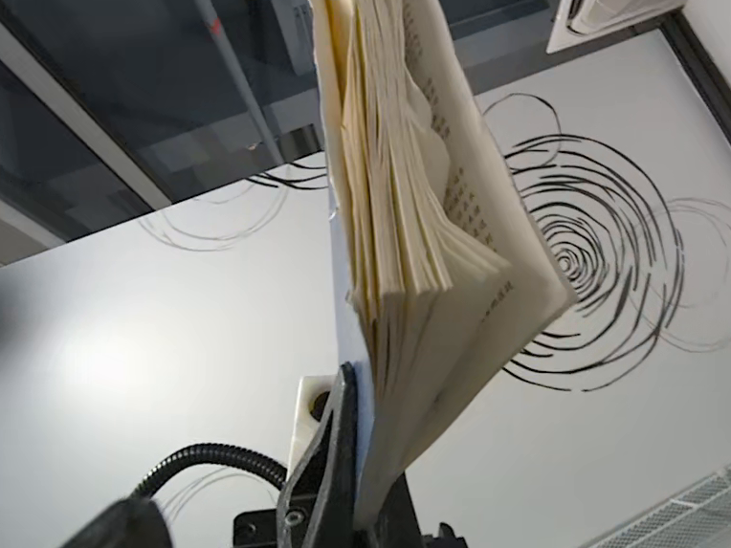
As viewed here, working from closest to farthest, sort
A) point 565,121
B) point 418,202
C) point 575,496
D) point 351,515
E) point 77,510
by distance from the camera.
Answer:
point 418,202 < point 351,515 < point 575,496 < point 77,510 < point 565,121

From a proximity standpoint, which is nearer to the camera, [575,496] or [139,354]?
[575,496]

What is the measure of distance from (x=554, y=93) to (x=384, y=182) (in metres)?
0.774

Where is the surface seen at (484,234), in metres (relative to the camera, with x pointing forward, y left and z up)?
(0.192, -0.037, 0.012)

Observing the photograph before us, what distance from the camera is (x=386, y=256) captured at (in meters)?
0.168

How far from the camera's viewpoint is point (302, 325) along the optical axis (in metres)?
0.832

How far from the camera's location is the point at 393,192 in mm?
181

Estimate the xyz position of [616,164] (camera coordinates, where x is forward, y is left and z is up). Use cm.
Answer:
(84.1, -35.1, 14.1)

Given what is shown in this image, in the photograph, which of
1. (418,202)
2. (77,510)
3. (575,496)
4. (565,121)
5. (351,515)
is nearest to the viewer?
(418,202)

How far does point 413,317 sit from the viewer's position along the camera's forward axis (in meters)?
0.168

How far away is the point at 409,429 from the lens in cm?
20.2

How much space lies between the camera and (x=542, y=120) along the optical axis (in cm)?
86.7

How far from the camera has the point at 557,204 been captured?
838 millimetres

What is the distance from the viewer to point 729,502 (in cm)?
69.8

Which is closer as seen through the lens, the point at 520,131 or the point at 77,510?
the point at 77,510

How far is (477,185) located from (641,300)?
690 millimetres

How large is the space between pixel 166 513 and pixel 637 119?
2.441 feet

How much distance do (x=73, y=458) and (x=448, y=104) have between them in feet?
2.436

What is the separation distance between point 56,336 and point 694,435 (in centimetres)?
76.9

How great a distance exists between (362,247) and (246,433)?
0.668m

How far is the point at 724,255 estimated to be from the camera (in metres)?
0.799

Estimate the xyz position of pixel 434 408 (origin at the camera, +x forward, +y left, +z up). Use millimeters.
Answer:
(199, -22, -36)
